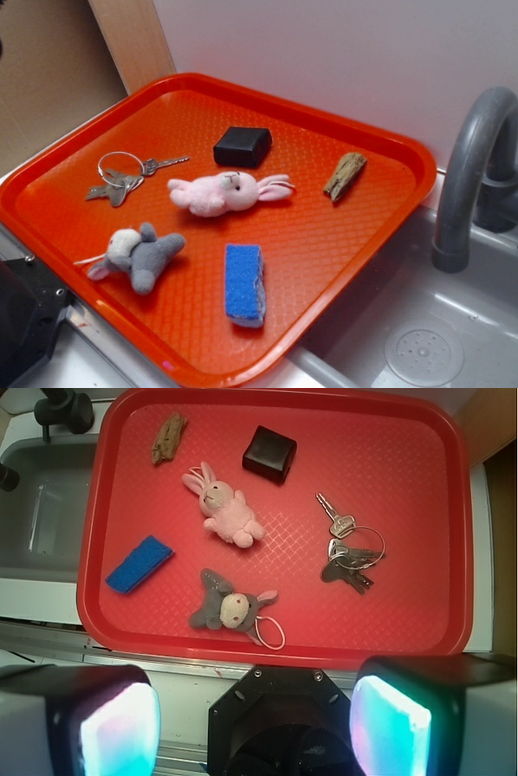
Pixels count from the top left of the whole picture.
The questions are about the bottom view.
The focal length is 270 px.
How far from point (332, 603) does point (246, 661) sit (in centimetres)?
10.7

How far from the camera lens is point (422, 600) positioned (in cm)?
27.6

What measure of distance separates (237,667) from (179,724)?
90mm

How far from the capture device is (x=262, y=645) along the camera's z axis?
0.27 metres

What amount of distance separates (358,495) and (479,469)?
0.16 metres

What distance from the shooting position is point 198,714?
0.28 m

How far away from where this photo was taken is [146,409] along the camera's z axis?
30.4 cm

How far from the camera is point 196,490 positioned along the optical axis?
282mm

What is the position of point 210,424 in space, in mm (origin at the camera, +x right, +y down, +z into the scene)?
(-41, -186, 300)

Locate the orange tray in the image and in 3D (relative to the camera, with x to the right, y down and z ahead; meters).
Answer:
(453, 549), at (0.226, -0.040, 0.277)

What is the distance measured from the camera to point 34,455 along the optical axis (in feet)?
1.05

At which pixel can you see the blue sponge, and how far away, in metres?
(139, 564), 0.270 metres

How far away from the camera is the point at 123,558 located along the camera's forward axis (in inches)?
11.45

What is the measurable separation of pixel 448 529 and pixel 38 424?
1.715ft

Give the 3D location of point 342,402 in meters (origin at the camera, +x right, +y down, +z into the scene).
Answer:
(0.110, -0.208, 0.288)

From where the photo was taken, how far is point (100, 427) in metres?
0.31
